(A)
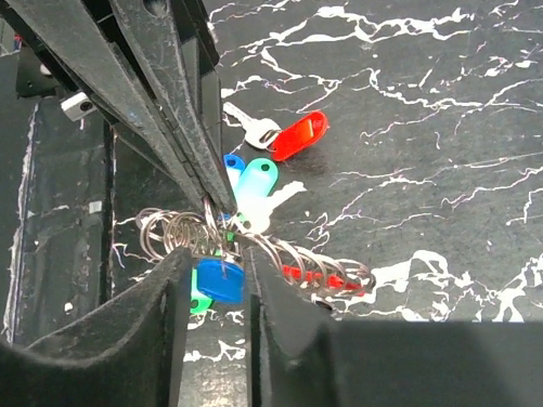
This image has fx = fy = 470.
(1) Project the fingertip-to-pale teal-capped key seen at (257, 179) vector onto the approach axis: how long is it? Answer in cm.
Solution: 13.7
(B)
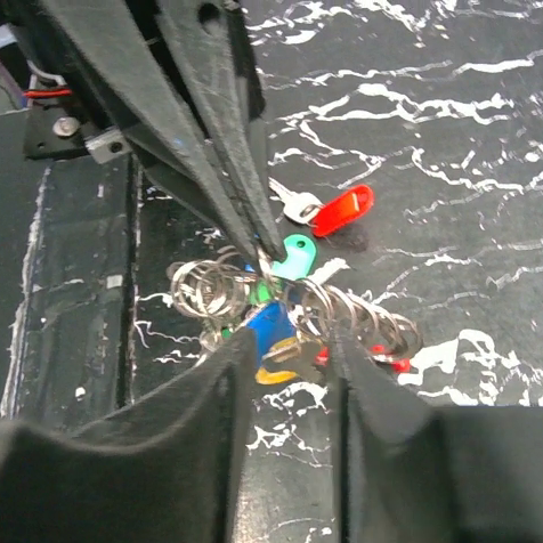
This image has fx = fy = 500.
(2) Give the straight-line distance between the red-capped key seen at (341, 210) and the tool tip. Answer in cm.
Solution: 17.9
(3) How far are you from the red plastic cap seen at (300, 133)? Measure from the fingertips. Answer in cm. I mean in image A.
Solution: 18.3
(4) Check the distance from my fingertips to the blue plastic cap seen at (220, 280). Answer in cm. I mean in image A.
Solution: 4.6
